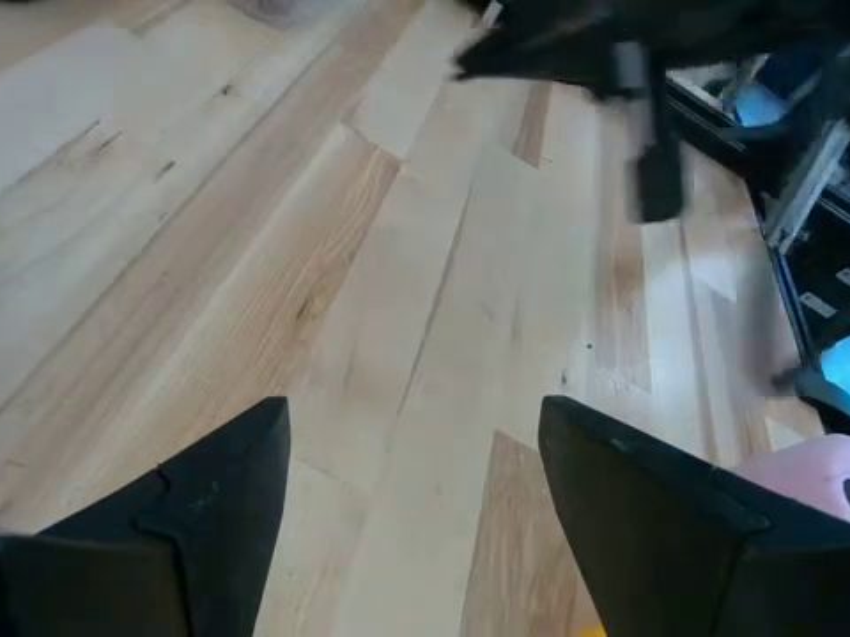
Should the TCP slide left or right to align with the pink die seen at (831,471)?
Right.

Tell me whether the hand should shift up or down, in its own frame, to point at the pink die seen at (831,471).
Down.

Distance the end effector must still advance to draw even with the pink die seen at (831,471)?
0.071 metres.

